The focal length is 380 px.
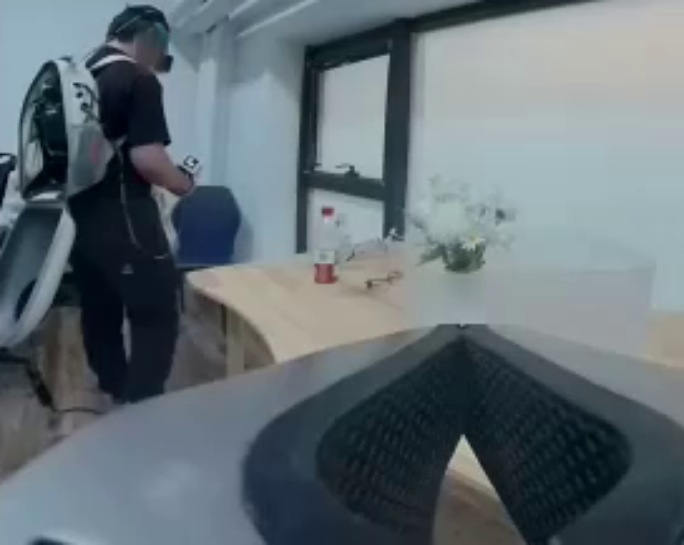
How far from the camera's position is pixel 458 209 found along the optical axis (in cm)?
48.2

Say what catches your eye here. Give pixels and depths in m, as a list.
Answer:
- flowers [461,222]: 0.480 m

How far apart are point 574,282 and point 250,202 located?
2266mm

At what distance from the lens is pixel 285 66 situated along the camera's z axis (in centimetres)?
216.6

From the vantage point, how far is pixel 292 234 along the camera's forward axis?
2543 mm

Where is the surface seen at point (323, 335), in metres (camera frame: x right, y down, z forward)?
(-0.037, 0.120, 0.772)

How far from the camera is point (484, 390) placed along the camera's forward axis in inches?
4.13

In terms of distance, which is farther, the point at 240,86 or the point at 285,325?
the point at 240,86

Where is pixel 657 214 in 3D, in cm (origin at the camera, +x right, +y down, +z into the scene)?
(98.2, -11.9, 93.9)

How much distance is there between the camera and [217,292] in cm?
101.7

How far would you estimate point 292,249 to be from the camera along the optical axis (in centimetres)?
257.2

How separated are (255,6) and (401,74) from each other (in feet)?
3.693

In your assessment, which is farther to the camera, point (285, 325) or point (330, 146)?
point (330, 146)

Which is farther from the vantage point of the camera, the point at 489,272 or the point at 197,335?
the point at 197,335

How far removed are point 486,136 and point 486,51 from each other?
0.370 m

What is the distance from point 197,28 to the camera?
2.364 metres

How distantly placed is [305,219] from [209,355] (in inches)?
38.55

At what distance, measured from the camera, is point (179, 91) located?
8.582 feet
